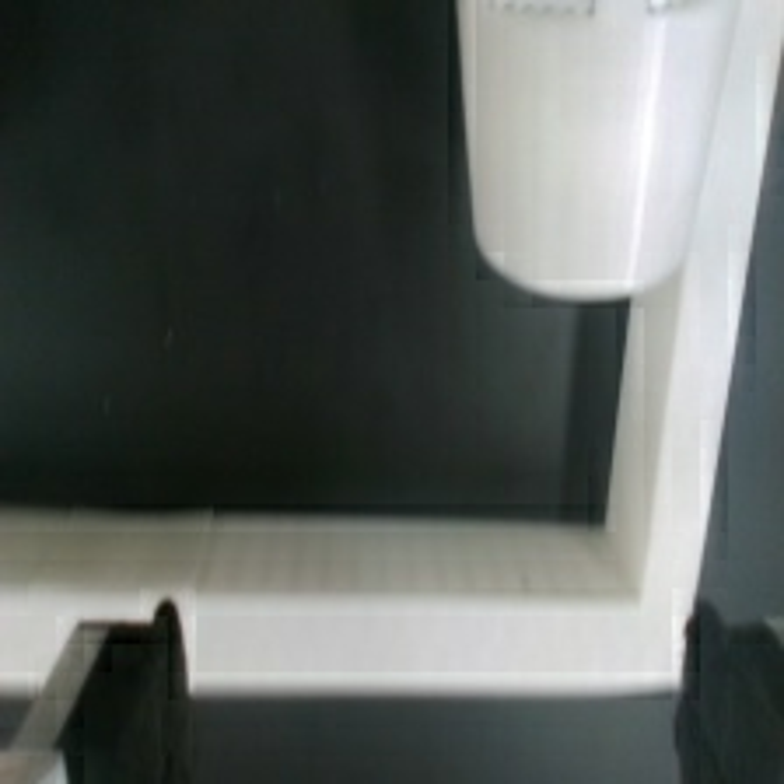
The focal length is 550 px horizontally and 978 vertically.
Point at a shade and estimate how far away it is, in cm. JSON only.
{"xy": [579, 141], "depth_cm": 12.6}
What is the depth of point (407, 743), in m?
0.23
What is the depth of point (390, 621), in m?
0.18
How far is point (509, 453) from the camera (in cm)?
20.8
